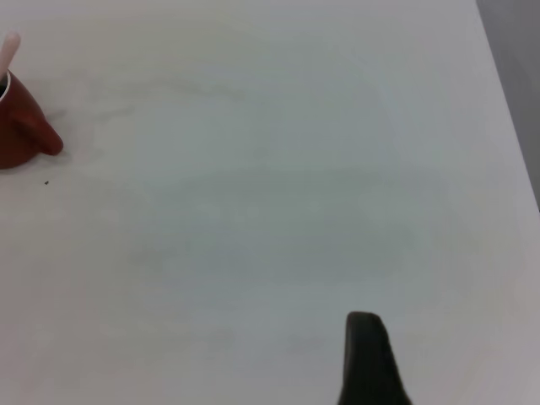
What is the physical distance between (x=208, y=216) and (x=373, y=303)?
18.7 centimetres

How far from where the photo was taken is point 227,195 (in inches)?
21.51

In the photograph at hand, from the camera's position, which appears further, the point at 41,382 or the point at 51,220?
the point at 51,220

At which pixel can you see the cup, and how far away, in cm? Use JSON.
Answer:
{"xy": [21, 126], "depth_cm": 50.0}

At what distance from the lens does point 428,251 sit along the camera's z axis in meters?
0.515

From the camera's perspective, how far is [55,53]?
0.644m

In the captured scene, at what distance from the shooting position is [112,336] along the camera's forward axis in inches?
18.61

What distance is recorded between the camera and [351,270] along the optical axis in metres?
0.504

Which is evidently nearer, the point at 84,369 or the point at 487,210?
the point at 84,369

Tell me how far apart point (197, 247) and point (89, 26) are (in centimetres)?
35.0

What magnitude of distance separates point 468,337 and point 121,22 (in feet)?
1.815

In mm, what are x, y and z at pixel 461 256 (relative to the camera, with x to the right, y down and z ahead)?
(194, 50, 512)

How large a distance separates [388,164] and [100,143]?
0.321 meters

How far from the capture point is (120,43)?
0.653 metres

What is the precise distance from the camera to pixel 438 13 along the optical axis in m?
0.683

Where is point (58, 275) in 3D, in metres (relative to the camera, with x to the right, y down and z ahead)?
(-0.201, 0.067, 0.502)

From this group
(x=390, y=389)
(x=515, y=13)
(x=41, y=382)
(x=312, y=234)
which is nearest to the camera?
(x=390, y=389)

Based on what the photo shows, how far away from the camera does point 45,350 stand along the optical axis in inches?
18.34
